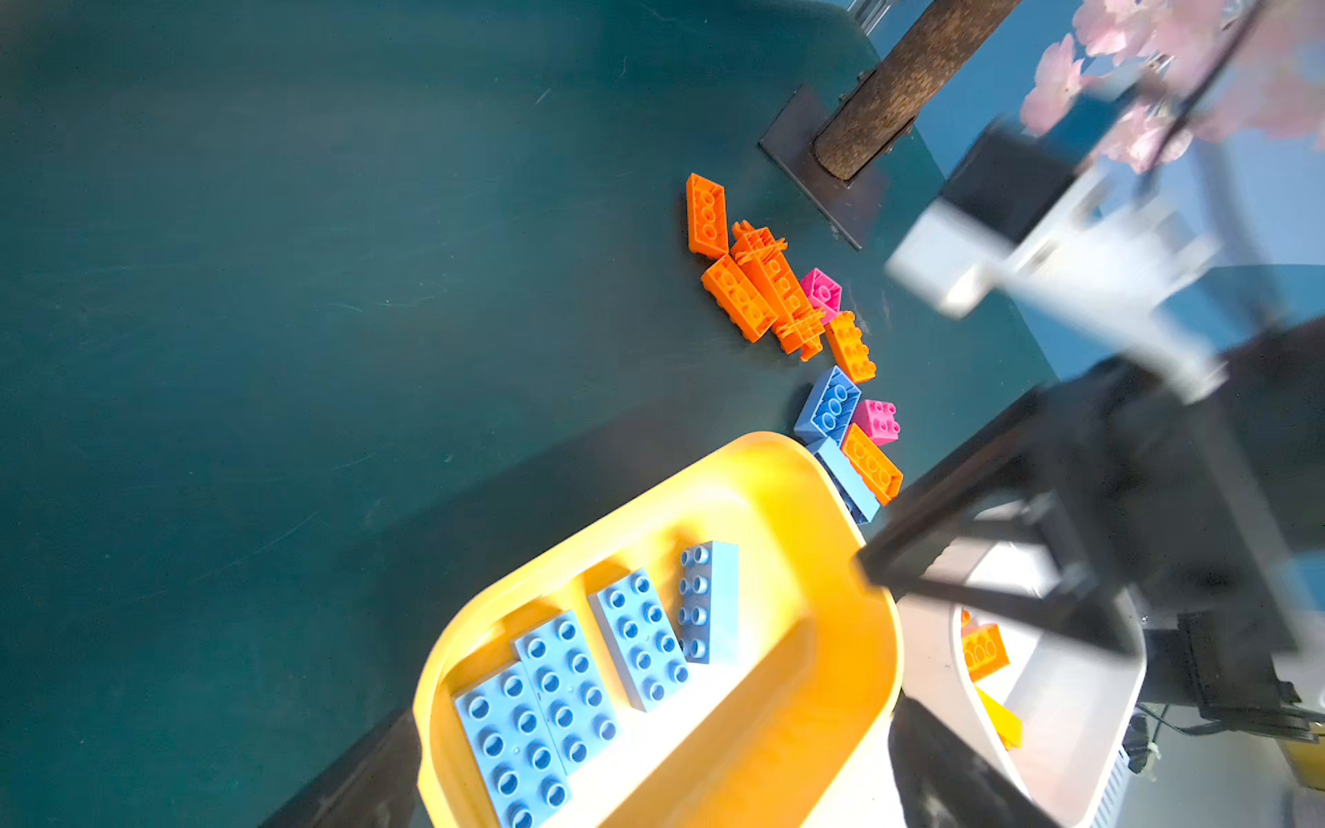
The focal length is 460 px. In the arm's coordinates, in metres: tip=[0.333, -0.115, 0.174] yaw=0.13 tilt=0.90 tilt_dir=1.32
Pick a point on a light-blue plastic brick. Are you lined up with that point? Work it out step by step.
Light-blue plastic brick: pixel (504, 722)
Where the gripper would land, going straight down: (514, 677)
Error right in the picture ≈ -0.002 m
Error up in the picture ≈ -0.018 m
Picture right, in the arm's axes = (cos(yaw), sin(yaw)) = (cos(0.13), sin(0.13)) = (0.992, 0.130)
Picture up, in the arm's axes = (-sin(yaw), cos(yaw)) = (-0.130, 0.992)
Move = error right × picture right + error up × picture up = -0.002 × (0.992, 0.130) + (-0.018) × (-0.130, 0.992) = (0.000, -0.018) m
Target = tip + move = (0.333, -0.115) + (0.000, -0.018) = (0.333, -0.133) m
Distance to move = √(0.000² + (-0.018)²) = 0.018 m
Lined up (within 0.02 m)? 0.018 < 0.02, so yes
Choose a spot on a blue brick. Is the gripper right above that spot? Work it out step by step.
Blue brick: pixel (577, 711)
Where the gripper would land, going straight down: (514, 677)
Error right in the picture ≈ 0.030 m
Error up in the picture ≈ -0.015 m
Picture right, in the arm's axes = (cos(yaw), sin(yaw)) = (cos(0.13), sin(0.13)) = (0.992, 0.130)
Picture up, in the arm's axes = (-sin(yaw), cos(yaw)) = (-0.130, 0.992)
Move = error right × picture right + error up × picture up = 0.030 × (0.992, 0.130) + (-0.015) × (-0.130, 0.992) = (0.032, -0.011) m
Target = tip + move = (0.333, -0.115) + (0.032, -0.011) = (0.365, -0.126) m
Distance to move = √(0.032² + (-0.011)²) = 0.034 m
Lined up (within 0.02 m)? 0.034 ≥ 0.02, so no
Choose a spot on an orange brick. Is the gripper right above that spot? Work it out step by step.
Orange brick: pixel (724, 280)
Where the gripper would land, going straight down: (514, 677)
Error right in the picture ≈ 0.133 m
Error up in the picture ≈ 0.255 m
Picture right, in the arm's axes = (cos(yaw), sin(yaw)) = (cos(0.13), sin(0.13)) = (0.992, 0.130)
Picture up, in the arm's axes = (-sin(yaw), cos(yaw)) = (-0.130, 0.992)
Move = error right × picture right + error up × picture up = 0.133 × (0.992, 0.130) + 0.255 × (-0.130, 0.992) = (0.099, 0.270) m
Target = tip + move = (0.333, -0.115) + (0.099, 0.270) = (0.432, 0.155) m
Distance to move = √(0.099² + 0.270²) = 0.288 m
Lined up (within 0.02 m)? 0.288 ≥ 0.02, so no
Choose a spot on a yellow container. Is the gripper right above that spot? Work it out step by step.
Yellow container: pixel (738, 754)
Where the gripper would land, going straight down: (514, 677)
Error right in the picture ≈ 0.137 m
Error up in the picture ≈ -0.045 m
Picture right, in the arm's axes = (cos(yaw), sin(yaw)) = (cos(0.13), sin(0.13)) = (0.992, 0.130)
Picture up, in the arm's axes = (-sin(yaw), cos(yaw)) = (-0.130, 0.992)
Move = error right × picture right + error up × picture up = 0.137 × (0.992, 0.130) + (-0.045) × (-0.130, 0.992) = (0.142, -0.027) m
Target = tip + move = (0.333, -0.115) + (0.142, -0.027) = (0.475, -0.142) m
Distance to move = √(0.142² + (-0.027)²) = 0.145 m
Lined up (within 0.02 m)? 0.145 ≥ 0.02, so no
